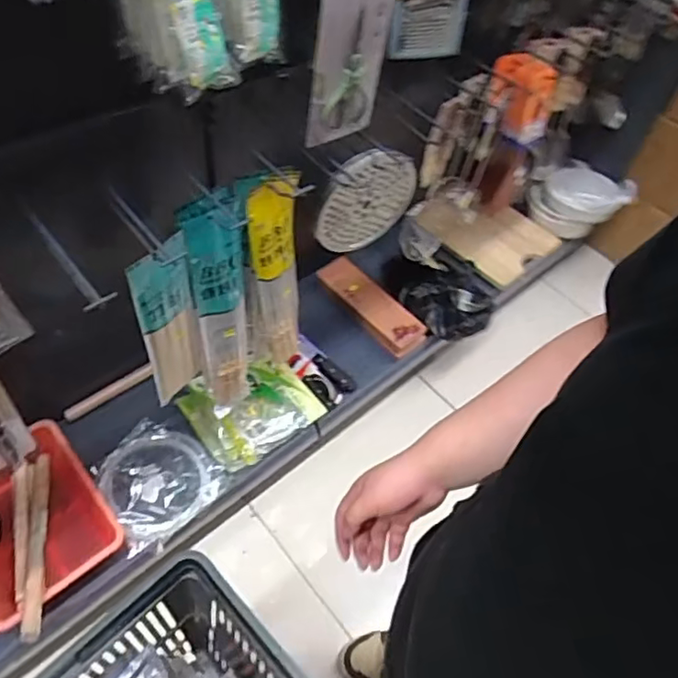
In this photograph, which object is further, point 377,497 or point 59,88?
point 59,88

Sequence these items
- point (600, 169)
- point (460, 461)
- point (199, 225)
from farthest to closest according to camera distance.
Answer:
point (600, 169), point (199, 225), point (460, 461)

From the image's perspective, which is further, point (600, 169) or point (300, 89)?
point (600, 169)

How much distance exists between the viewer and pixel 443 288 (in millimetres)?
1713

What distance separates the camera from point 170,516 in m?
1.322

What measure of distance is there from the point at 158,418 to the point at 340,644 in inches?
25.77

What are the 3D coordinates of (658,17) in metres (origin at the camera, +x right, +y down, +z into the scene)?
(0.818, -0.823, 1.480)

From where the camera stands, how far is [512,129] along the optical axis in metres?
1.325

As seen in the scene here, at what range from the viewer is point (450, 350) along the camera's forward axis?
5.997 feet

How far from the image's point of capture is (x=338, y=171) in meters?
1.007

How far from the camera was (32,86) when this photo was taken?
845 millimetres

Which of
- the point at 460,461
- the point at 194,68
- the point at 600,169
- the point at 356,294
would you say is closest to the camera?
the point at 460,461

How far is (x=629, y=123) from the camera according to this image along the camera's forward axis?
69.94 inches

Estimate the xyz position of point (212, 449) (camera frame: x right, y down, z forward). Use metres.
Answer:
(-0.299, 0.257, 1.423)

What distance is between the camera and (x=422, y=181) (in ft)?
4.284

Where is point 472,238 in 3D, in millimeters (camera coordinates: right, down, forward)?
(424, -324, 1888)

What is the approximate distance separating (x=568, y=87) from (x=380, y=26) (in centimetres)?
85.5

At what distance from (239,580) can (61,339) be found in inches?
27.91

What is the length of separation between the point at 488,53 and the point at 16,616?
1.505 meters

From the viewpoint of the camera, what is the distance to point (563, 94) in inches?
59.34

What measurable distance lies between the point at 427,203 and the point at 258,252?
57.7 centimetres

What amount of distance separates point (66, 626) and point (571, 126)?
1.764 meters

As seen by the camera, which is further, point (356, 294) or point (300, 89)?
point (356, 294)
